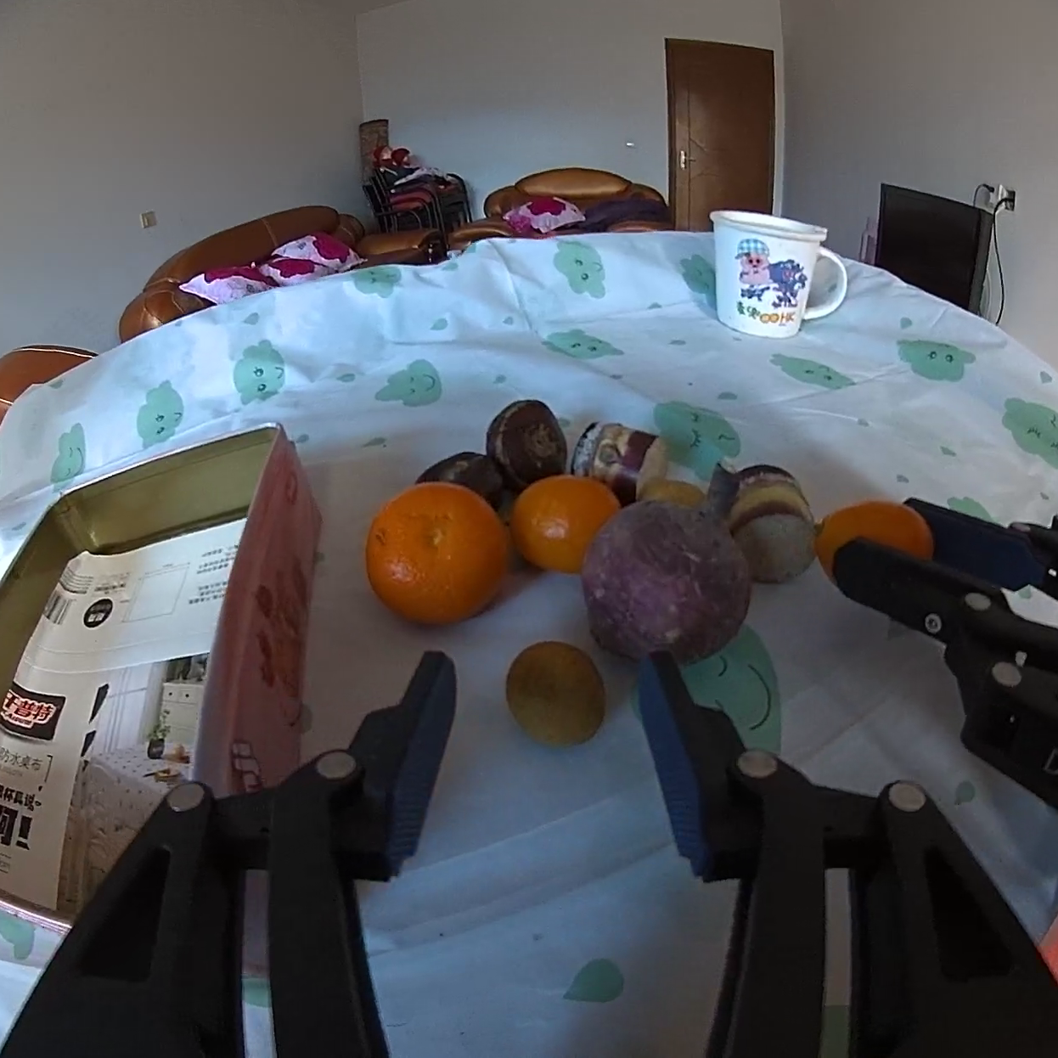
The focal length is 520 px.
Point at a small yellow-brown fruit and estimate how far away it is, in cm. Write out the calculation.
Location: (554, 694)
Opposite edges: (505, 694), (605, 694)
Apparent size = 605 − 505 = 100 px
Physical size ≈ 2.6 cm
Depth = focal length × physical size / apparent size = 520 × 2.6 / 100 = 13.5 cm
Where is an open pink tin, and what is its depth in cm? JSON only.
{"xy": [268, 600], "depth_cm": 14.4}
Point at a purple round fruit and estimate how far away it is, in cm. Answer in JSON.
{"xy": [667, 581], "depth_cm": 13.0}
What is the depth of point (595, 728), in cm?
13.1
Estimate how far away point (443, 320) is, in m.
0.382
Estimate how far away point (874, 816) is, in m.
0.062
